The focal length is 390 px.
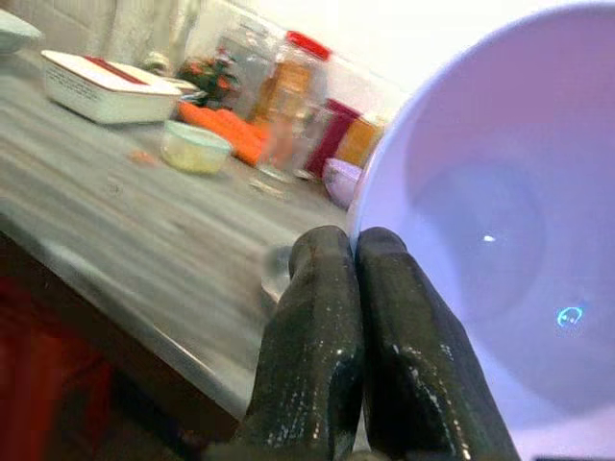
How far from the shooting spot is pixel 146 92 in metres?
0.559

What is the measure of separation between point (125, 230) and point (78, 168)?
11.1 centimetres

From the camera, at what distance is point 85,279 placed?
258 mm

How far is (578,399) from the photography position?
141 millimetres

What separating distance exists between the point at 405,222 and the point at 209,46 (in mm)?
1007

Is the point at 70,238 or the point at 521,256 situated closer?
the point at 521,256

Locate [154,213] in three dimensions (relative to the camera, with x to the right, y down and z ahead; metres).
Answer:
(-0.146, -0.010, 0.371)

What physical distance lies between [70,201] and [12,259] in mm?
64

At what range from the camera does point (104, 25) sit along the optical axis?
0.997 metres

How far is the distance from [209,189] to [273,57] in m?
0.515

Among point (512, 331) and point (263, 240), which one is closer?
point (512, 331)

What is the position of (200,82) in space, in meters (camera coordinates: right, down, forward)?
(-0.217, -0.288, 0.786)

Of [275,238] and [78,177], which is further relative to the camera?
[275,238]

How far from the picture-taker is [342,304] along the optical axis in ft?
0.210

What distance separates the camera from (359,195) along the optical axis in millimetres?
95

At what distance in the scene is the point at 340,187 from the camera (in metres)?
0.686

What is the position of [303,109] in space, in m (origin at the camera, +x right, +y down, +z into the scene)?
(-0.006, -0.157, 0.529)

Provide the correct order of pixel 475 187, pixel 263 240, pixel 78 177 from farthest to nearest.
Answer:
pixel 263 240 > pixel 78 177 > pixel 475 187

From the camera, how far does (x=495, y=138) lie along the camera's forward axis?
0.131 meters

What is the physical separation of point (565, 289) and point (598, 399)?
1.55 inches

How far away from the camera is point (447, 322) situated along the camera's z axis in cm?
6.3

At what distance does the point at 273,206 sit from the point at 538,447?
445mm

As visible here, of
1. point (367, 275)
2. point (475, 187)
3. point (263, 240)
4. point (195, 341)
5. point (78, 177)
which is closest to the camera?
point (367, 275)
